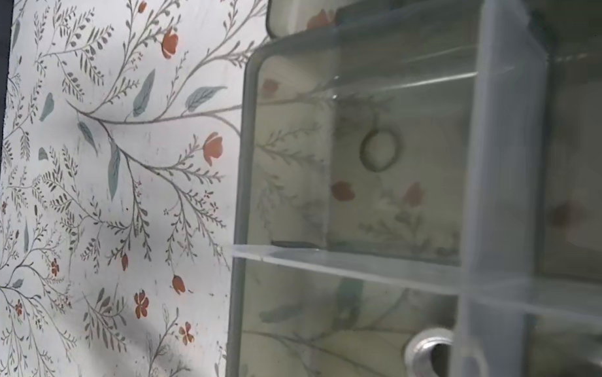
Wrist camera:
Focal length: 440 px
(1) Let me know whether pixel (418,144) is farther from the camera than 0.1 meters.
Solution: yep
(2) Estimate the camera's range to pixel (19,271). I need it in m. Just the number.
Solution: 0.375
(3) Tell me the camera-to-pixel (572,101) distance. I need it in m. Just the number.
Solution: 0.150
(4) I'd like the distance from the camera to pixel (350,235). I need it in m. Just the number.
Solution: 0.183
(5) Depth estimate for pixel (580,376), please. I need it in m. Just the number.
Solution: 0.141
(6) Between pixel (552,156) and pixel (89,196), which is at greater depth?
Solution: pixel (89,196)
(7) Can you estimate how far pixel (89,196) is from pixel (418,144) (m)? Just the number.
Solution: 0.238
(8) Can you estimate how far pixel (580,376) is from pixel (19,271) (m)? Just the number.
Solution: 0.420
